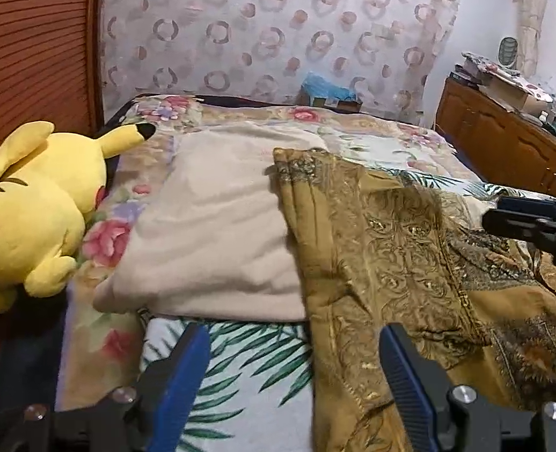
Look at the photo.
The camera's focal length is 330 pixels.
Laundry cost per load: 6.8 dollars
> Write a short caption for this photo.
A patterned brown-gold garment and a beige cloth lie on a bed beside a yellow plush toy.
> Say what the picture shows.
The picture shows a bed with clothes and fabric laid out on it, a yellow plush toy on the left, and parts of a dark gripper in the foreground.
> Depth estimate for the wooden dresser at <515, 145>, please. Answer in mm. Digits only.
1474
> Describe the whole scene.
A bed with floral and leaf-print fabric holds a beige folded cloth and a patterned brown-gold garment. A yellow plush toy sits on the left, and wooden furniture stands on both sides of the room. Dark gripper parts show along the bottom and right edges, and a pale curtain with ring designs hangs at the back.
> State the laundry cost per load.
6.8 dollars
